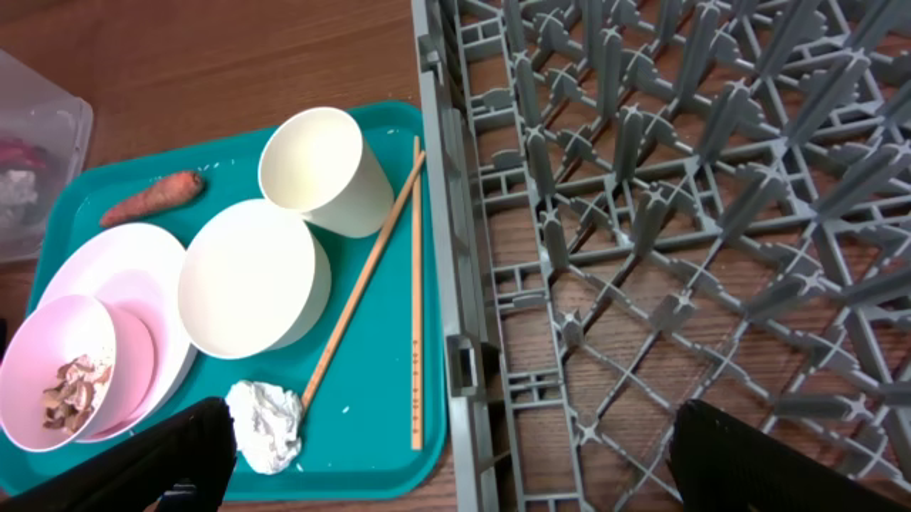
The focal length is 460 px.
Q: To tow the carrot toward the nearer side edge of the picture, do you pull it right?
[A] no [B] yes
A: [A] no
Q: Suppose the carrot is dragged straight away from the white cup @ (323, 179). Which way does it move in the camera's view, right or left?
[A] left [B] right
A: [A] left
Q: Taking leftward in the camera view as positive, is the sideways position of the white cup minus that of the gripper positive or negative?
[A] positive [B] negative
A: [A] positive
